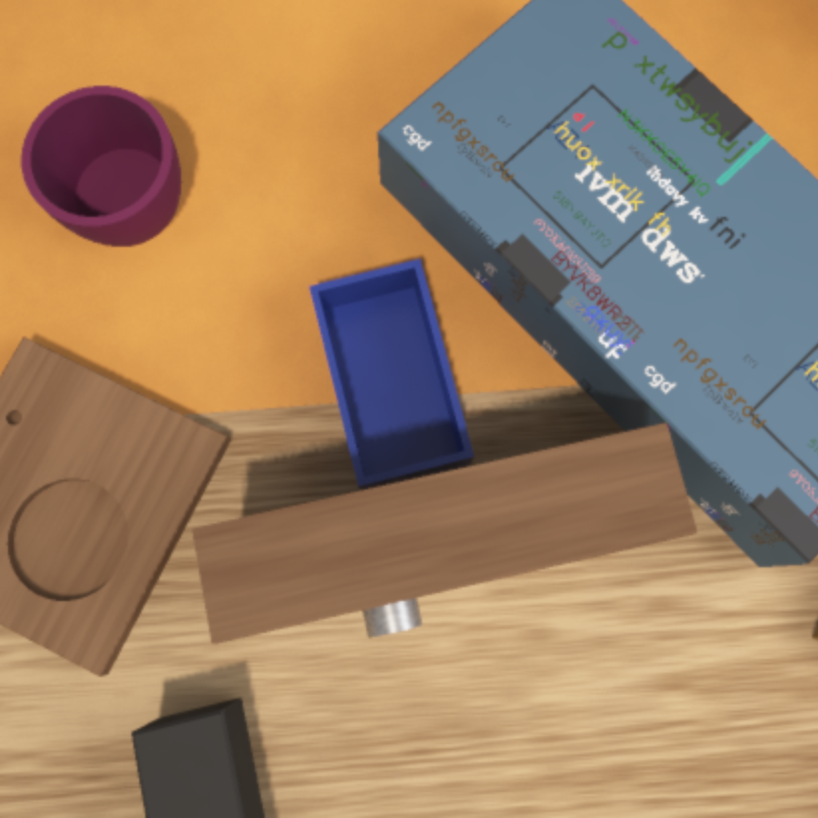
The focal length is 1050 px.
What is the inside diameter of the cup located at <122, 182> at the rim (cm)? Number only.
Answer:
4
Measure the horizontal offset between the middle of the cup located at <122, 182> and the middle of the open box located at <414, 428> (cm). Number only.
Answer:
12
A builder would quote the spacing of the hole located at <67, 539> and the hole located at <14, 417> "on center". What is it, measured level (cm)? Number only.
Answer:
5
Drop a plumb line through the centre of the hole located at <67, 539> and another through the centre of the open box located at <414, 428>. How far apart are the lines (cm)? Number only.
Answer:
12
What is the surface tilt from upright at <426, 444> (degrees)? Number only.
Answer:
90
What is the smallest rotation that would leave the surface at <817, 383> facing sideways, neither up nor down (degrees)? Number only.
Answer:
90
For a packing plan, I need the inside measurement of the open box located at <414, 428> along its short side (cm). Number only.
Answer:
3
